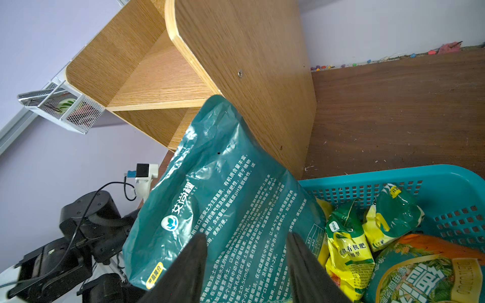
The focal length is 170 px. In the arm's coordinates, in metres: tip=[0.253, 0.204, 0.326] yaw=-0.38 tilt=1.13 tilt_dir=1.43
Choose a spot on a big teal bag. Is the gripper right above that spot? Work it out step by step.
Big teal bag: at (224, 193)
Going straight down, the gripper lands at: (316, 267)
Gap right in the image: about -0.051 m
Gap up in the image: about 0.055 m
Image right, in the arm's axes = (cos(yaw), sin(yaw)) = (cos(-0.38), sin(-0.38)) = (0.929, -0.371)
Image up, in the arm's axes = (-sin(yaw), cos(yaw)) = (0.371, 0.929)
Move = gap right * image right + gap up * image up = -0.051 * (0.929, -0.371) + 0.055 * (0.371, 0.929) = (-0.027, 0.070) m
Goal = tip + move = (0.253, 0.204) + (-0.027, 0.070) = (0.226, 0.274) m
Distance to move = sqrt((-0.027)^2 + 0.070^2) = 0.075 m
Lined up (within 0.02 m)? 0.075 >= 0.02, so no
